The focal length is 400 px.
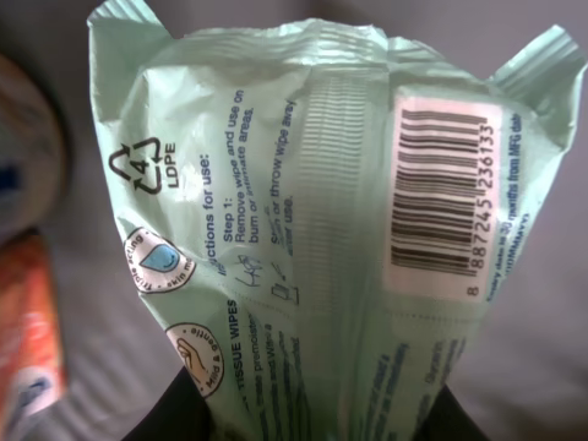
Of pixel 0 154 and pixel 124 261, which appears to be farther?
pixel 124 261

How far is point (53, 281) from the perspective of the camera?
15.1cm

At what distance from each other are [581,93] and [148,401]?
0.646ft

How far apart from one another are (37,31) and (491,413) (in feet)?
0.699

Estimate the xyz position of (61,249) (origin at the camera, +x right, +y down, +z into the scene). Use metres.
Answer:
(-0.086, 0.011, 0.147)

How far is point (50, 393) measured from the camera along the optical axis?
16.1 centimetres

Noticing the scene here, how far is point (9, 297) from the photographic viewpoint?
12.7cm

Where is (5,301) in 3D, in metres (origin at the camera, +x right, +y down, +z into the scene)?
(-0.092, 0.026, 0.126)

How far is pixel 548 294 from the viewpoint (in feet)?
0.465

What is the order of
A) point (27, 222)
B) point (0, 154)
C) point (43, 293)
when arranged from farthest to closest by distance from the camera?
1. point (43, 293)
2. point (27, 222)
3. point (0, 154)

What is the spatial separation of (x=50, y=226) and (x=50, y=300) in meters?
0.029

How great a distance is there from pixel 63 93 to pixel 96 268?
63 mm

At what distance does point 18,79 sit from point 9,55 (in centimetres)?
1.4

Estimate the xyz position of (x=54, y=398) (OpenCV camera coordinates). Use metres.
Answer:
(-0.099, 0.074, 0.164)

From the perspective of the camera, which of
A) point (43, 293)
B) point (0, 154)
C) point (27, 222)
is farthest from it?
point (43, 293)

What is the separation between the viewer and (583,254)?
13.6 cm

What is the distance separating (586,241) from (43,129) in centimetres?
17.9

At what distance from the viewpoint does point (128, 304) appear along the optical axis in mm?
154

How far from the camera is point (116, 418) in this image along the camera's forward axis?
0.176 meters

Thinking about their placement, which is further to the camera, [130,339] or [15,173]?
[130,339]

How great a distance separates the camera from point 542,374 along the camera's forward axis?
0.153 meters

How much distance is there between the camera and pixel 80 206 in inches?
5.54
